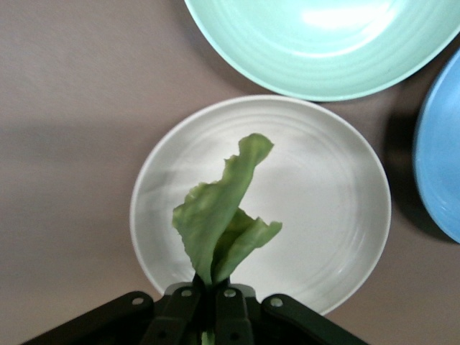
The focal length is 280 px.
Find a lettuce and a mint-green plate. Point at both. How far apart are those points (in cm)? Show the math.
Lettuce: pixel (219, 235), depth: about 13.4 cm
Mint-green plate: pixel (313, 49), depth: about 19.1 cm
Difference in the image plane: about 13.1 cm
Depth difference = 19.1 - 13.4 = 5.7 cm
Total distance = sqrt(difference in the image plane^2 + depth difference^2) = sqrt(13.1^2 + 5.7^2) = 14.3 cm
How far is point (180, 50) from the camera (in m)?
0.199
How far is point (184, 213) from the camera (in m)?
0.141
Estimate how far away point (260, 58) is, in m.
0.184
